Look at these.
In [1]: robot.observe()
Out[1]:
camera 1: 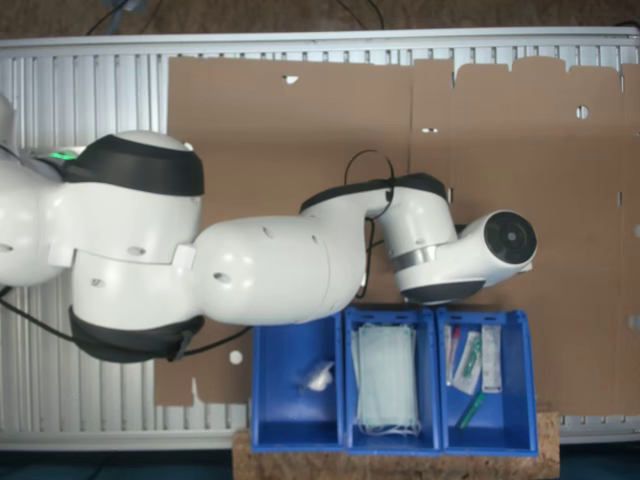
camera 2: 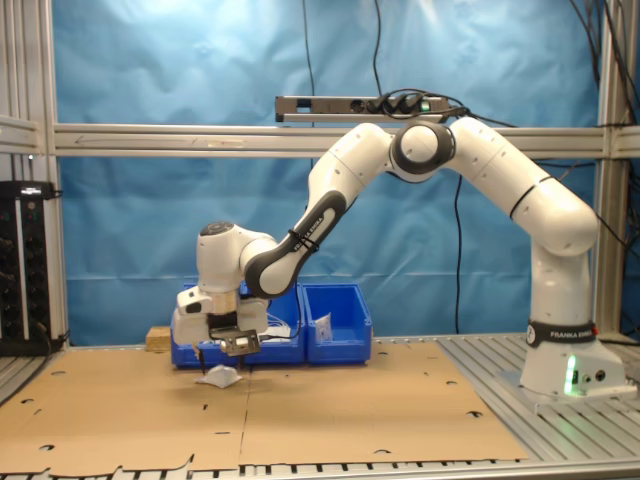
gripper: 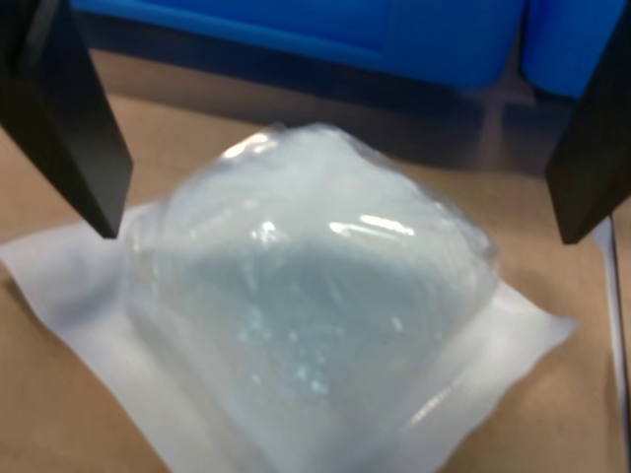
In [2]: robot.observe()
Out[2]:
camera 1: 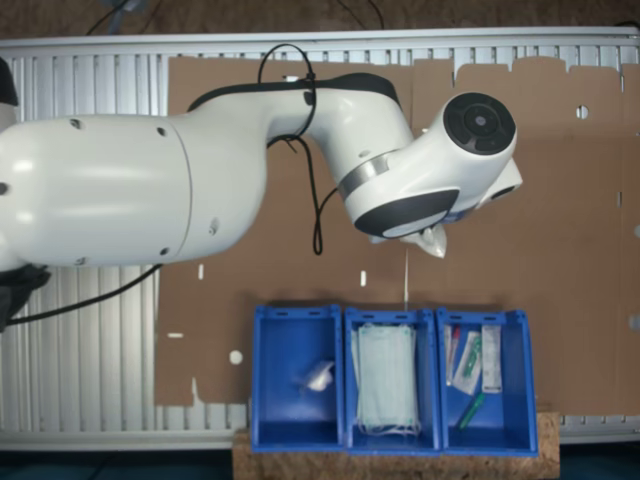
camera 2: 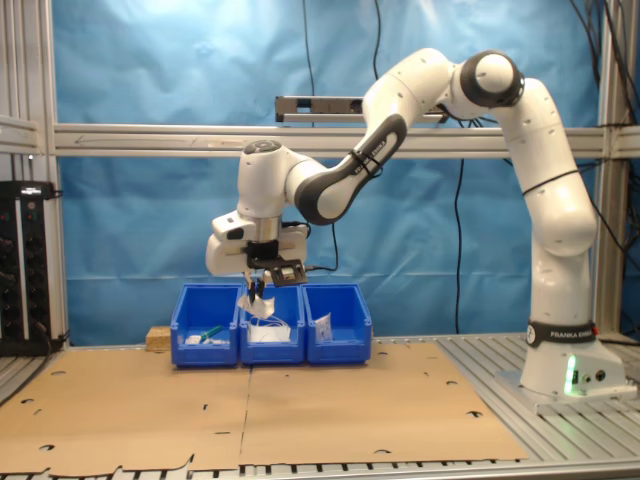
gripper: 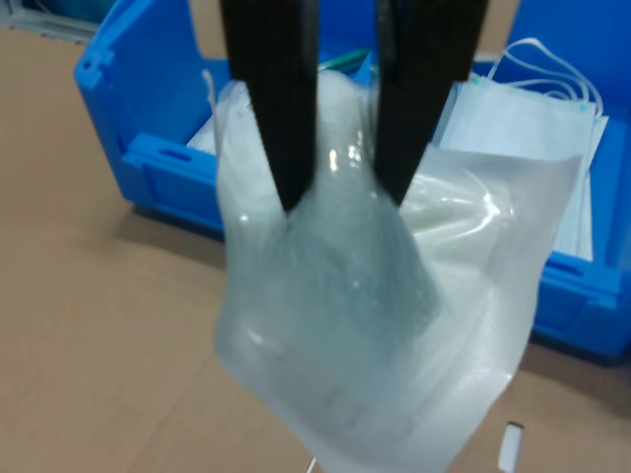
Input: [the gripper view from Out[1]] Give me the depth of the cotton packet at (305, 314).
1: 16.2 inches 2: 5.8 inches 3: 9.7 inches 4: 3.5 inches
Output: 4: 3.5 inches
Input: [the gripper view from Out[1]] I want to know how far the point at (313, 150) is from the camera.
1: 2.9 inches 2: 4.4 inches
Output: 2: 4.4 inches
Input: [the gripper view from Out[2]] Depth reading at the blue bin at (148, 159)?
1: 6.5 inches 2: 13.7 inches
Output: 2: 13.7 inches
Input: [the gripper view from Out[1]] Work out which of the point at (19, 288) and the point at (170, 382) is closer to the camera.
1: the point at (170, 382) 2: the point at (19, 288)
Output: 1: the point at (170, 382)
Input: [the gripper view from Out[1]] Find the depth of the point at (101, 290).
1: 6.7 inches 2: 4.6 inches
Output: 2: 4.6 inches
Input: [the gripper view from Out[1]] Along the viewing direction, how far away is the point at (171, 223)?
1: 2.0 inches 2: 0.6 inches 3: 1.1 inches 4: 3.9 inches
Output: 4: 3.9 inches
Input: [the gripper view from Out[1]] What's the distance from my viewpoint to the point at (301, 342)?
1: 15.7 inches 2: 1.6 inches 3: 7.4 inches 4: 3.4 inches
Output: 4: 3.4 inches
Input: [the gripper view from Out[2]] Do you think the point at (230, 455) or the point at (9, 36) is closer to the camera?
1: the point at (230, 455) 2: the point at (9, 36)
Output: 1: the point at (230, 455)
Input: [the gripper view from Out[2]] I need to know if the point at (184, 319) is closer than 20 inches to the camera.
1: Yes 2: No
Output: 1: Yes
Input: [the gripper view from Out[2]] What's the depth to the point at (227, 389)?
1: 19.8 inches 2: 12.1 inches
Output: 2: 12.1 inches
